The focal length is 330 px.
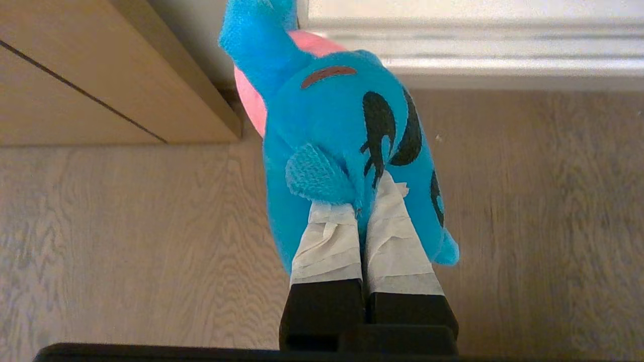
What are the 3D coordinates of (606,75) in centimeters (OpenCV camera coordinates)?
(53.4, -21.1, 60.8)

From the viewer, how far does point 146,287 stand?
627mm

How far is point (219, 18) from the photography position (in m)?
0.465

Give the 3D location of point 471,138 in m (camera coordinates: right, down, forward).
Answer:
(0.295, -0.097, 0.647)

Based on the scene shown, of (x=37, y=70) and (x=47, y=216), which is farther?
(x=47, y=216)

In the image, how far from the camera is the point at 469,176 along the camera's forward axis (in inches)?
24.94

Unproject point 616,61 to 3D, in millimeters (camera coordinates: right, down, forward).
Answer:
(538, -231, 591)

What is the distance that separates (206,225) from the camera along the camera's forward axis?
64.1cm

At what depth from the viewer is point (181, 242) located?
63.8 centimetres

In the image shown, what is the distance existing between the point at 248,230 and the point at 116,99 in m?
0.311

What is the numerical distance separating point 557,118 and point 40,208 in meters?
1.071

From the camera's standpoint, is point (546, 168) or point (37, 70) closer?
point (37, 70)

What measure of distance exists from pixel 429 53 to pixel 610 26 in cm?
33.4

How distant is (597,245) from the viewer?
23.52 inches

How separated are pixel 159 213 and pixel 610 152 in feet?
2.943

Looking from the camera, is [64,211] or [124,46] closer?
[124,46]

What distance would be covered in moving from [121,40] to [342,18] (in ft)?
1.385

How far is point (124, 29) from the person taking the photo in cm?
31.5

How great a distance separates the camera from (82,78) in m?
0.405

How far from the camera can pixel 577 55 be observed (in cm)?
59.6

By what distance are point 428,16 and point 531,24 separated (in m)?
0.192
